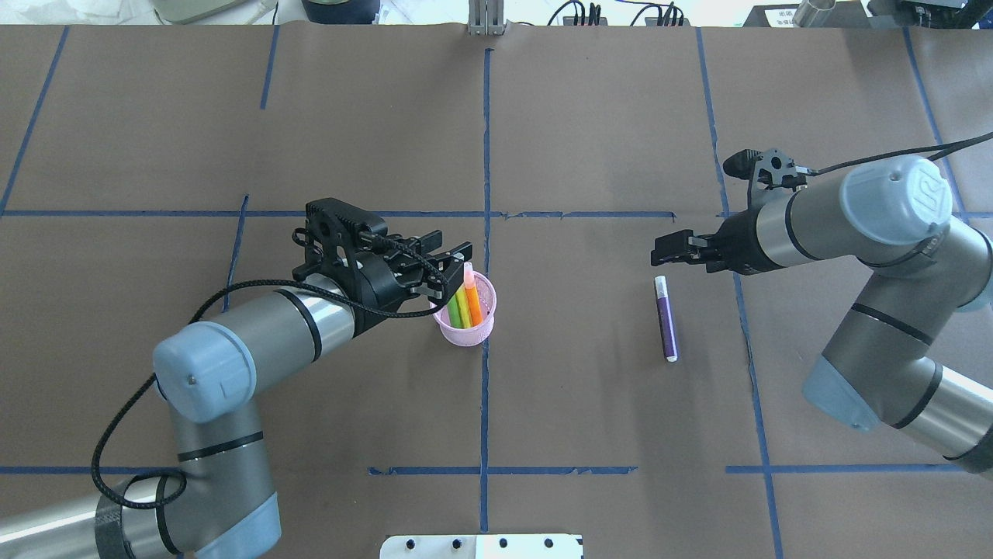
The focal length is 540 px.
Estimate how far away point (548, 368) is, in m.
0.81
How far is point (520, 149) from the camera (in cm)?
94.3
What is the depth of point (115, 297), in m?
0.83
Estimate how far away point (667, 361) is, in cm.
81.6
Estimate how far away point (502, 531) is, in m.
0.72
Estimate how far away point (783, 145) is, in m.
0.95
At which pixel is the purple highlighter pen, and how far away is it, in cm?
(664, 310), 83.3 cm
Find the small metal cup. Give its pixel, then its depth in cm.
(809, 13), 107.6 cm
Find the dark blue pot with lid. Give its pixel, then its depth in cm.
(319, 11), 110.9 cm
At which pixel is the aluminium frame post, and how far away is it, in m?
(485, 17), 0.995 m
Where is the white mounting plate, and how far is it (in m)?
(395, 546), 0.710 m
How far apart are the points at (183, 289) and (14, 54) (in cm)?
60.3
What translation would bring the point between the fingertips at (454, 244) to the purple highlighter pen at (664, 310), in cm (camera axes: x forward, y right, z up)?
17.3, 30.8, -9.0
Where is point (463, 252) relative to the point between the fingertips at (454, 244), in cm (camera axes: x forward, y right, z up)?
-3.1, 1.3, -1.2
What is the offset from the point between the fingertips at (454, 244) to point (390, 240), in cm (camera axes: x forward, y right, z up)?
-2.6, -7.2, 0.3
